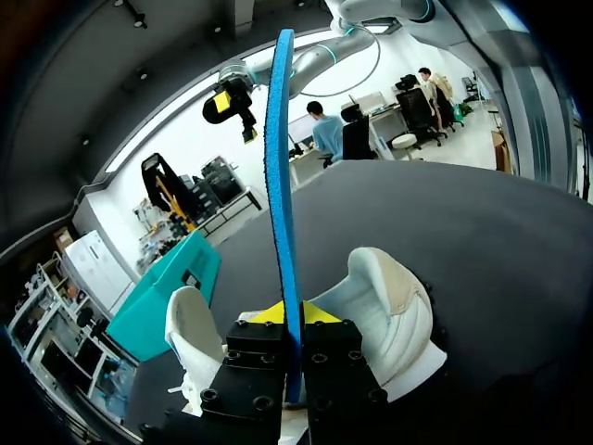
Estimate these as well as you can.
farther from camera (the dark desk seen at (445, 213) vs the spot at pixel (152, 255)): spot at pixel (152, 255)
Euclidean distance the spot at pixel (205, 82) to the spot at pixel (266, 199) (meters): 2.16
the spot at pixel (193, 81) to the dark desk seen at (445, 213) dist (meters): 3.31
distance from camera to the spot at pixel (192, 131) (meters): 2.54
farther from camera (the spot at pixel (368, 69) vs the spot at pixel (205, 82)): spot at pixel (368, 69)
measured depth of the spot at pixel (166, 91) (meters): 1.95
distance between the spot at pixel (368, 69) and the spot at pixel (192, 131) (meters): 3.50
camera-to-spot at pixel (193, 81) distance (meters): 2.02
